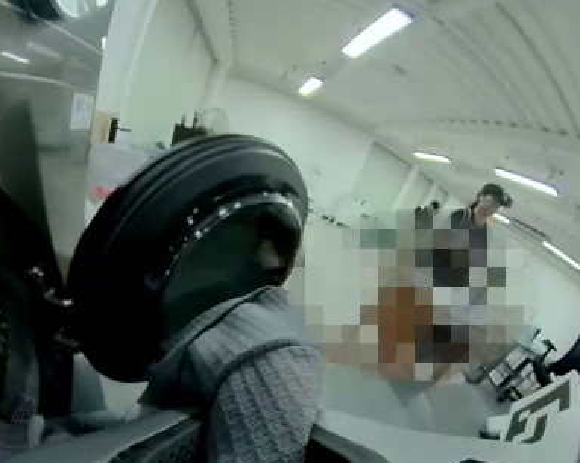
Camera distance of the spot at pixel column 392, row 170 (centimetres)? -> 635.5 cm
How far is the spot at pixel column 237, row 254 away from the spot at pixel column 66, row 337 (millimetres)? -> 260 mm
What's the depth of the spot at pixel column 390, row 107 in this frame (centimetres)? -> 425.9 cm
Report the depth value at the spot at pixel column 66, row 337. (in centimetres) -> 16.6 cm
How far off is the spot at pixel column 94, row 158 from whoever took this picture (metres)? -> 1.099 m
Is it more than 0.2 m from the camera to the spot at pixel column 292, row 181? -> yes
